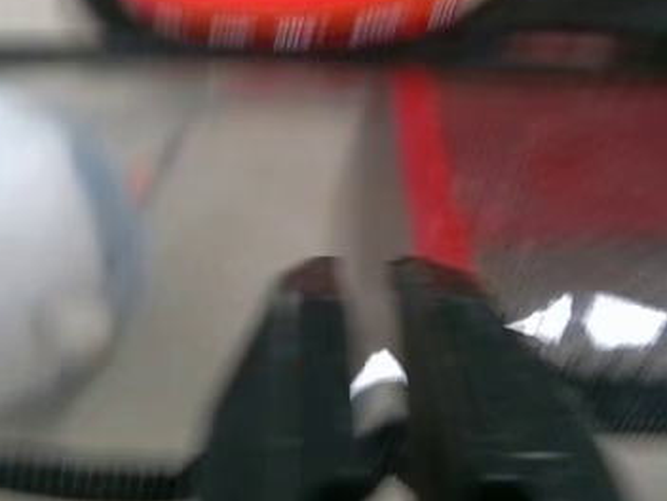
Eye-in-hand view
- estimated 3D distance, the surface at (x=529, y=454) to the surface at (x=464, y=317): 1.8 cm
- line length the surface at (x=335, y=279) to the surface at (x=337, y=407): 2.2 cm
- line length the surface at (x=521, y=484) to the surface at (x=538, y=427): 0.6 cm
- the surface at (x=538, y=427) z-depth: 6.8 cm
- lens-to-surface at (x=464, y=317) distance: 8.0 cm
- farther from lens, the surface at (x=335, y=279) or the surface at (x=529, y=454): The surface at (x=335, y=279)
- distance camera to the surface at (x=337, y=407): 6.8 cm
